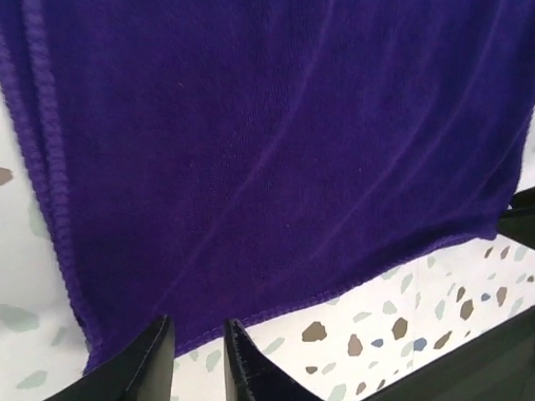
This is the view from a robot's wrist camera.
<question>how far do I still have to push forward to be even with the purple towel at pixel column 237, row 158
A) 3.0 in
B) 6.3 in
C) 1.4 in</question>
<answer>A) 3.0 in</answer>
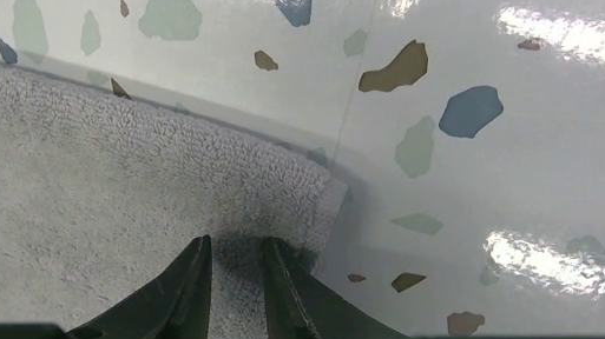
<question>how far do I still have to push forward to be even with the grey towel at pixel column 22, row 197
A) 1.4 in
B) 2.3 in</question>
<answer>A) 1.4 in</answer>
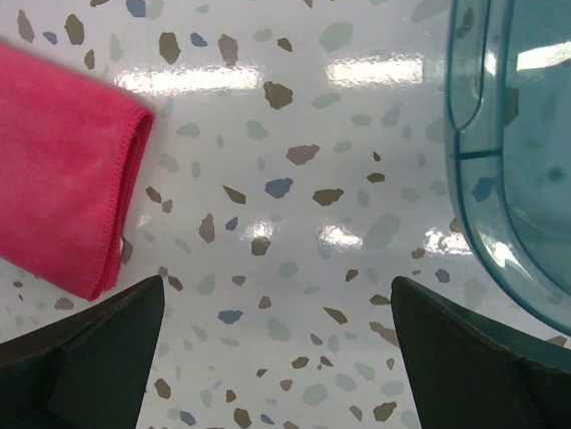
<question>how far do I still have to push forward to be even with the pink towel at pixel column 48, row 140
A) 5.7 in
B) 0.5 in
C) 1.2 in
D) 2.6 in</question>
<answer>A) 5.7 in</answer>
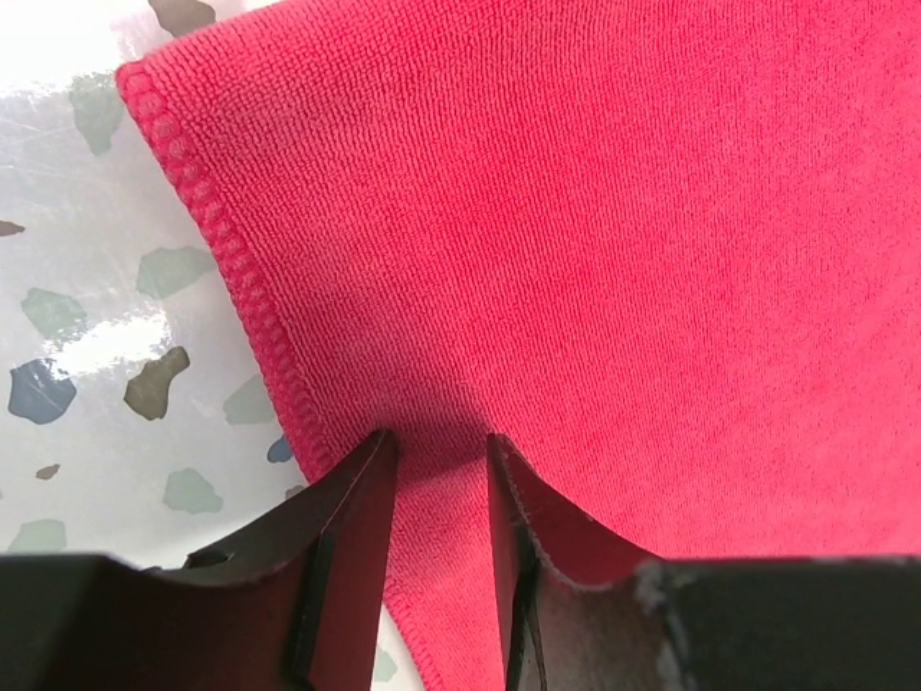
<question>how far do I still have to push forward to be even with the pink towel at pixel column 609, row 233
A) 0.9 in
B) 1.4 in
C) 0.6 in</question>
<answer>B) 1.4 in</answer>
